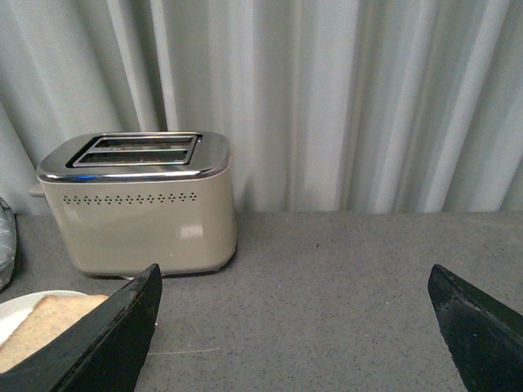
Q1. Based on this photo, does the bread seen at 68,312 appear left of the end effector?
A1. yes

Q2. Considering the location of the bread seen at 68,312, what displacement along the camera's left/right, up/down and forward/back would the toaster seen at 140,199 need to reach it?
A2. left: 1.4 inches, down: 4.3 inches, back: 3.9 inches

